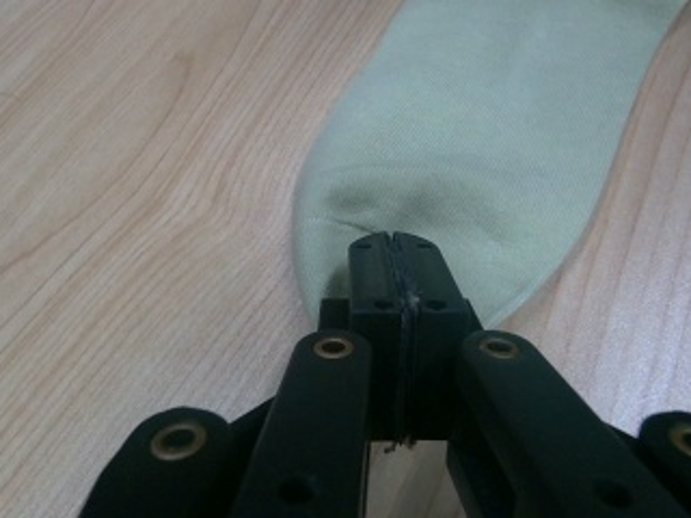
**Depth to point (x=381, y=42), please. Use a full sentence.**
From the lens, point (x=381, y=42) is about 0.152 metres away.

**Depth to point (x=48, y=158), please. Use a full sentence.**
From the lens, point (x=48, y=158) is about 0.149 metres away.

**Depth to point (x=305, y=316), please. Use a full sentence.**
From the lens, point (x=305, y=316) is about 0.111 metres away.

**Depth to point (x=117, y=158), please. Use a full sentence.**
From the lens, point (x=117, y=158) is about 0.145 metres away.

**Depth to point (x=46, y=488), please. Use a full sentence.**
From the lens, point (x=46, y=488) is about 0.104 metres away.

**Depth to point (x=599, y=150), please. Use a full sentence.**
From the lens, point (x=599, y=150) is about 0.124 metres away.

